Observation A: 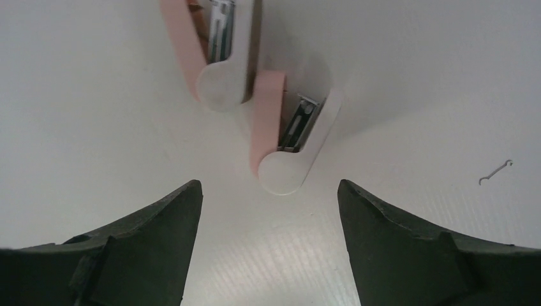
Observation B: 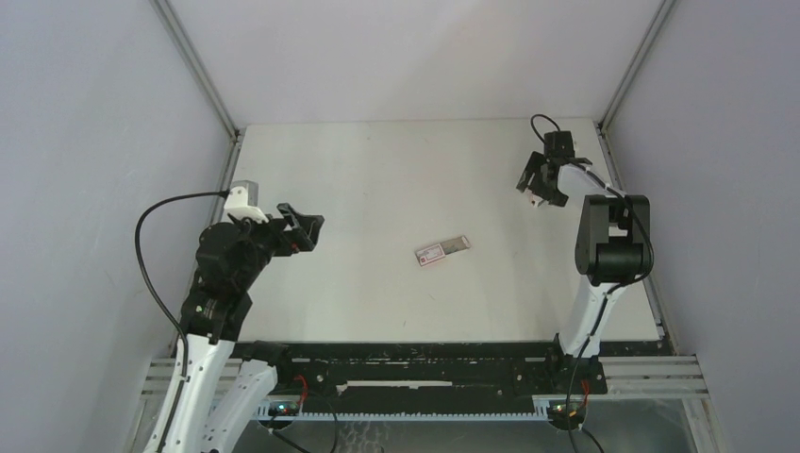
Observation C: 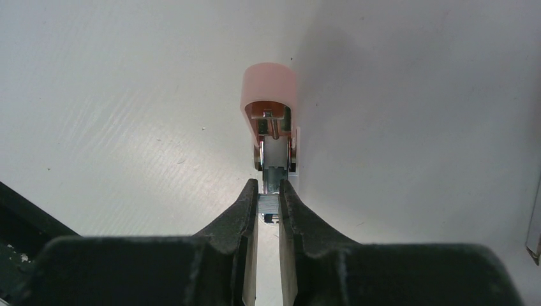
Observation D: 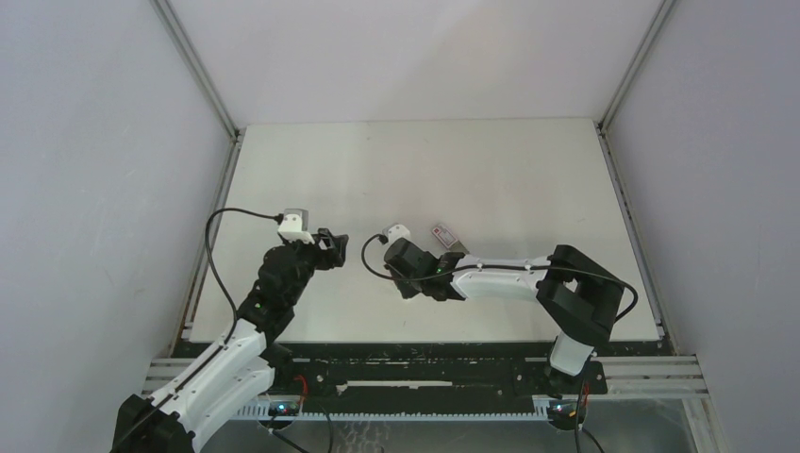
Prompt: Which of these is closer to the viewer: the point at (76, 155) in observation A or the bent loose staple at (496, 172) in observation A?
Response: the bent loose staple at (496, 172) in observation A

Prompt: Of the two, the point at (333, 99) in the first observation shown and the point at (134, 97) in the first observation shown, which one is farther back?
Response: the point at (134, 97) in the first observation shown

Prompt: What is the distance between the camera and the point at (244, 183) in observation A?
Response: approx. 19.0 cm

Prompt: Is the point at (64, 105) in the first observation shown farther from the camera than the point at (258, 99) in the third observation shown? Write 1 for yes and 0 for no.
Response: 1

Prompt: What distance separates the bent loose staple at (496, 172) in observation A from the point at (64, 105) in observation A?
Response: approx. 28.7 cm

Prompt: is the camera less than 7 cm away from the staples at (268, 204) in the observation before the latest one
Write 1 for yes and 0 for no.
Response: 0

